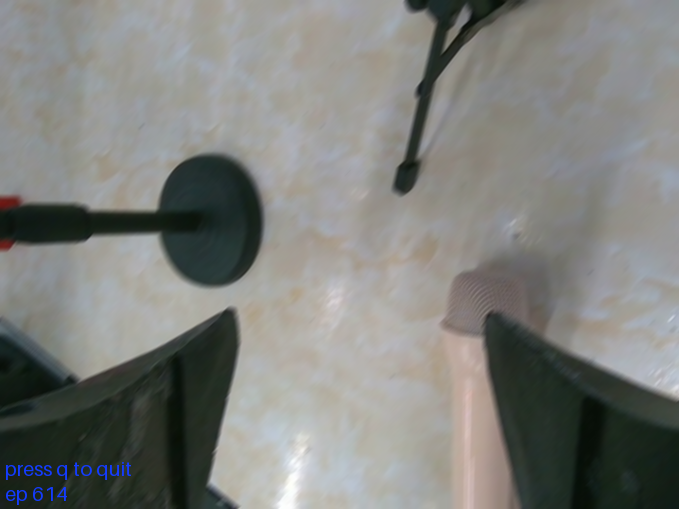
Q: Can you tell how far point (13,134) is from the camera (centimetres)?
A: Close to 56.3 centimeters.
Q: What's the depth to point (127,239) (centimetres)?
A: Somewhere near 46.3 centimeters.
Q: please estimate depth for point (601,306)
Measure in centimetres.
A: About 24.2 centimeters from the camera.
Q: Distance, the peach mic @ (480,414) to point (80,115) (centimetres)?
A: 48.0 centimeters or so.
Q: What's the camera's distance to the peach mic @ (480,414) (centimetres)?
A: About 24.8 centimeters from the camera.
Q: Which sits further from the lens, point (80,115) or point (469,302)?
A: Point (80,115) is deeper.
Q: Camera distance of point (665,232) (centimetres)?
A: Approximately 22.4 centimeters.
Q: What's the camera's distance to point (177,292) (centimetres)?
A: Maybe 43.0 centimeters.
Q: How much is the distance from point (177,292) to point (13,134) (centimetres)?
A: About 32.3 centimeters.
